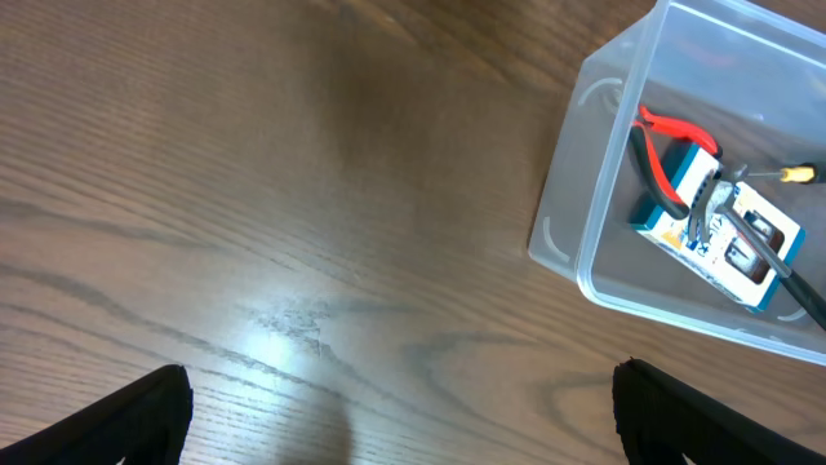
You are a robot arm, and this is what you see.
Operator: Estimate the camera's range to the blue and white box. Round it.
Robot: 33 cm.
